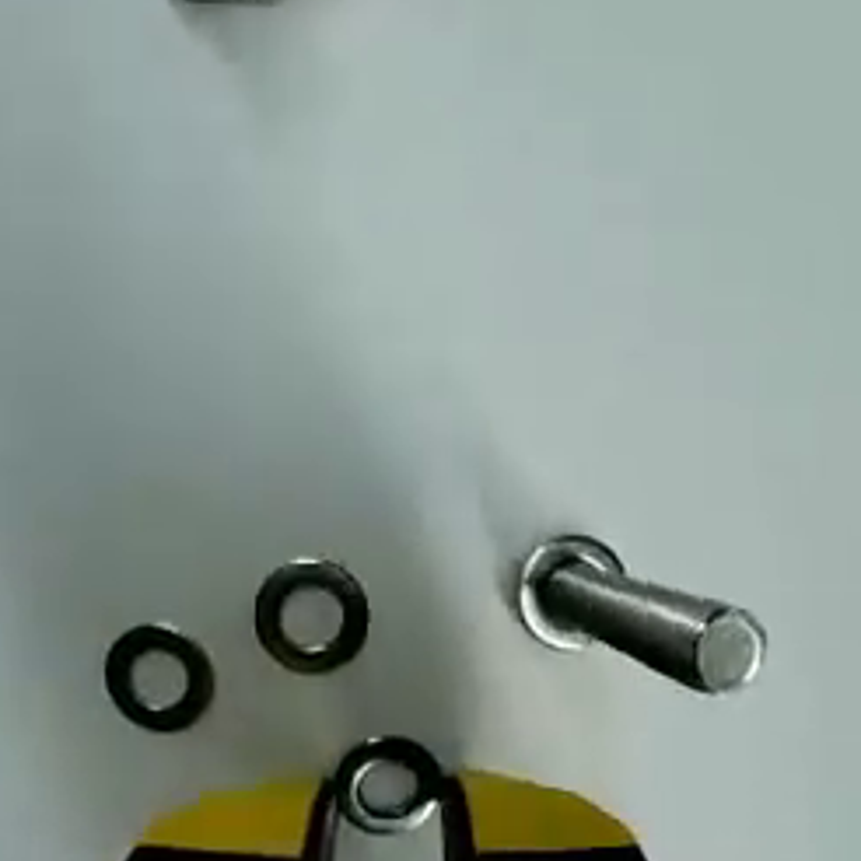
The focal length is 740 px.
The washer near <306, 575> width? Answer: About 0.019m.
